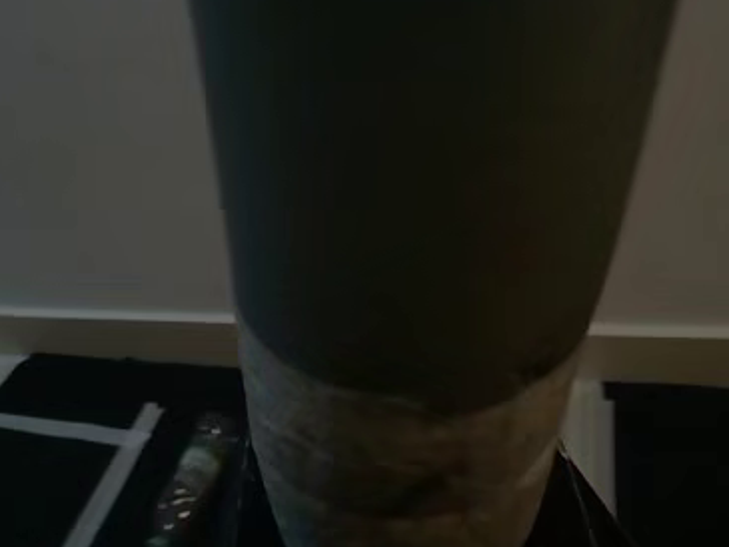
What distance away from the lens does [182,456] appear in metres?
0.964

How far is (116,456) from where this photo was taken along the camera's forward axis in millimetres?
973

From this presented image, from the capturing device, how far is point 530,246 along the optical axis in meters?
0.055

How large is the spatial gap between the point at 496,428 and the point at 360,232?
1.7 cm

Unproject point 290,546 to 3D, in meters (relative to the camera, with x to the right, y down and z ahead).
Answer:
(-0.006, 0.022, 0.065)

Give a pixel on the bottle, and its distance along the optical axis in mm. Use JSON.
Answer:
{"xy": [186, 480], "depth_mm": 883}

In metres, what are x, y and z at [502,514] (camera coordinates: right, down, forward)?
(0.010, 0.018, 0.060)

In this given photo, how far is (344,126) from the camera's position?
5.1 centimetres

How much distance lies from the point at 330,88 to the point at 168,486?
892mm

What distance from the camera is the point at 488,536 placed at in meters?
0.061

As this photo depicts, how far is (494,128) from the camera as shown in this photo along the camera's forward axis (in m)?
0.050

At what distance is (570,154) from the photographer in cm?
5.2

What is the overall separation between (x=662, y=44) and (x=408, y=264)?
0.84 inches

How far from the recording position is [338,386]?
5.6cm
